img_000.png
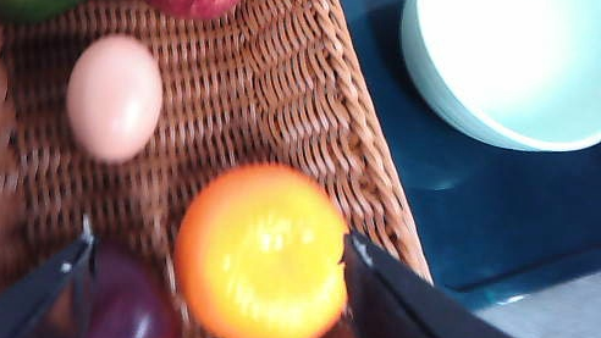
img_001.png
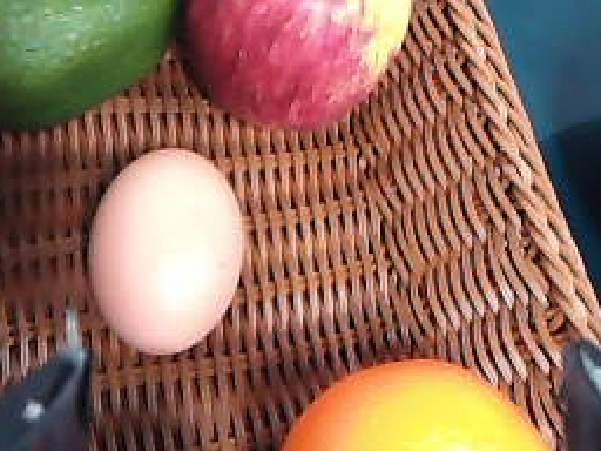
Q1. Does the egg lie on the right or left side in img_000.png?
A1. left

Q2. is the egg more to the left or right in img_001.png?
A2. left

